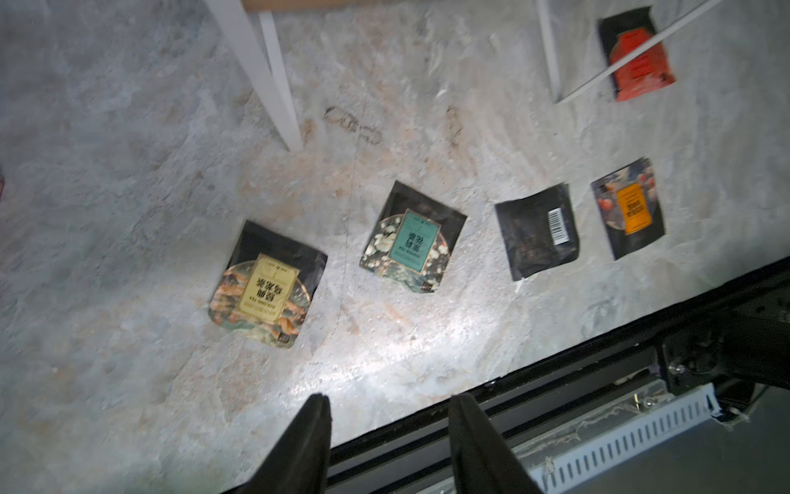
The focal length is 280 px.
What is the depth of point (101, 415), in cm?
23.2
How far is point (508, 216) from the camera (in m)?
0.29
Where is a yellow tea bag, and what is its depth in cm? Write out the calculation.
Location: (266, 283)
Opposite edges: (225, 269), (309, 305)
Span in pixels = √((309 − 225)² + (305 − 269)²) = 91 px
Actual span ≈ 7.9 cm
Distance = focal length × actual span ÷ span in pixels = 280 × 7.9 ÷ 91 = 24.3 cm
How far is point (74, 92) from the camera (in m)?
0.23
